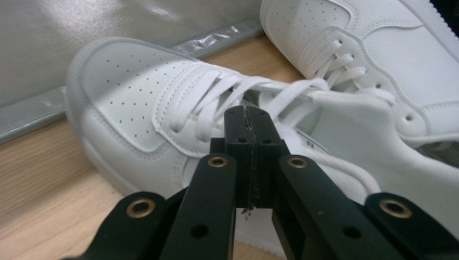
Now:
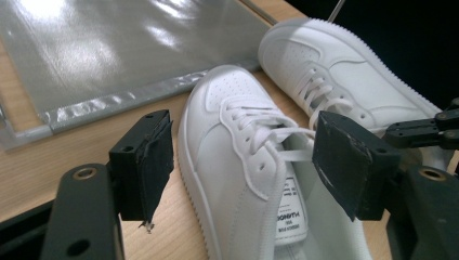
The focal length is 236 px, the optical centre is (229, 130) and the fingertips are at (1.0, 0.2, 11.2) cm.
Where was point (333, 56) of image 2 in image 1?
[372, 20]
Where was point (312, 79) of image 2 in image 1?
[335, 55]
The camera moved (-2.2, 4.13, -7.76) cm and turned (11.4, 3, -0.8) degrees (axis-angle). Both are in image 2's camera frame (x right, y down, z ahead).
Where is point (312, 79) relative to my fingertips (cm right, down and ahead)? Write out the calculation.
In image 1: (335, 55)
Lens distortion: small
With the camera's turn undone = (335, 55) rotated by (-11.4, -3, 0.8) degrees = (317, 107)
Disparity in y = 107 - 79 = 28 px
Pixels from centre = 107 - 130 = -23 px
Depth = (focal length * move down - pixels from centre * move ahead) / disparity = (236 * 4.13 - (-23) * (-7.76)) / 28 = (974.68 - 178.48) / 28 = 796.2 / 28 = 28.4 cm
Right of the camera = (x - centre x) * depth / focal length = (312 - 229) * 28.4 / 236 = 10.0 cm
Down from the camera = (y - centre y) * depth / focal length = (79 - 130) * 28.4 / 236 = -6.1 cm
From the fingertips = (right, down, depth) - fingertips = (10.0, -6.1, 28.4) - (1.0, 0.2, 11.2) = (9.0, -6.3, 17.2) cm
If I closed now, would that point be between the fingertips? no
